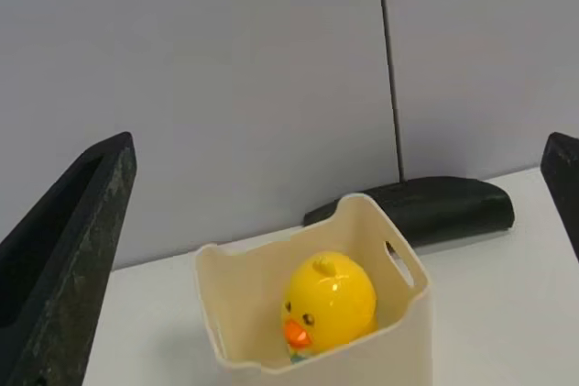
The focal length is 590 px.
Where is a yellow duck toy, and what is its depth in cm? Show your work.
Location: (329, 301)
Opposite edges: (282, 316), (372, 285)
Size in the image = sqrt((372 - 282)^2 + (316 - 285)^2) = 95 px
True size ≈ 5.6 cm
Depth = focal length * true size / size in the image = 590 * 5.6 / 95 = 34.8 cm
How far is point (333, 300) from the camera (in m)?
0.333
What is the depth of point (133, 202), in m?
0.531
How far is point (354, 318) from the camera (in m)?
0.334
